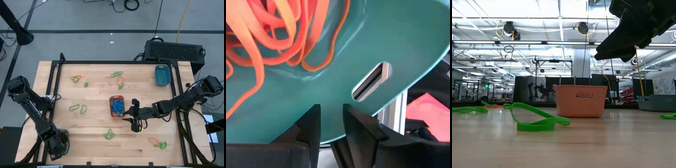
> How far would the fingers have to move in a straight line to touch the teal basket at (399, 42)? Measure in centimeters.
6.4 cm
